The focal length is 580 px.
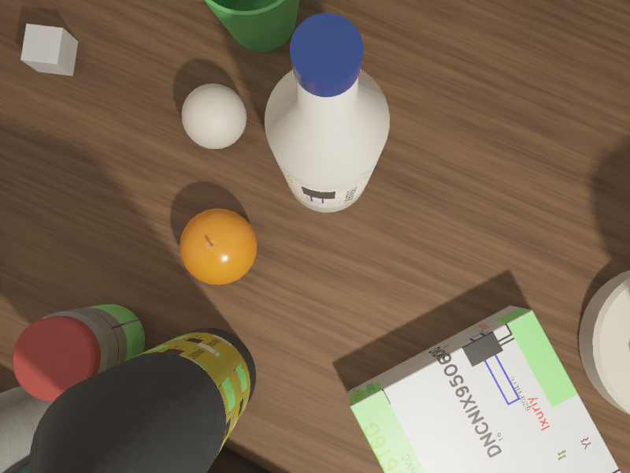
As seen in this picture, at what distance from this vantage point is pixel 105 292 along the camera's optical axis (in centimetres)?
53.5

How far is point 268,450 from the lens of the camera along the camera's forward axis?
1.718 feet

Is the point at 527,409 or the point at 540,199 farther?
the point at 540,199

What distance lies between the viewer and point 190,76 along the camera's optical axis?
21.42 inches

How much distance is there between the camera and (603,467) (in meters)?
0.459

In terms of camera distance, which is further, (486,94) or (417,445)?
(486,94)

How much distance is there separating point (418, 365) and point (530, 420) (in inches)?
3.81

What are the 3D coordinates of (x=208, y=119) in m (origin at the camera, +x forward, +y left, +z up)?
(0.485, 0.090, 0.098)

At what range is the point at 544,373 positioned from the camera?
0.464 m

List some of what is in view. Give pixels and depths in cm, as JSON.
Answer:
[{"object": "block", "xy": [49, 50], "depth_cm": 51.4}, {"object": "jar", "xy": [74, 348], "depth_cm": 41.8}, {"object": "bottle", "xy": [327, 116], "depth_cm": 28.2}, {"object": "ball", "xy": [213, 116], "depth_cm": 48.5}]

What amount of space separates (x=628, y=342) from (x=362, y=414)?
23.3cm

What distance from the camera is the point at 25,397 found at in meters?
0.502

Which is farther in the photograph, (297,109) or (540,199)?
(540,199)

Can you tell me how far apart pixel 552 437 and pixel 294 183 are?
11.41 inches

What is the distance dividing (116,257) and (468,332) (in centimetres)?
32.6

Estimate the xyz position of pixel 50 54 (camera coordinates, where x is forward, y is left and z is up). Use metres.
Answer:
(0.514, 0.235, 0.161)

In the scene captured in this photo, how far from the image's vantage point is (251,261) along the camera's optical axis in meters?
0.497

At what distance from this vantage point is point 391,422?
46.5cm
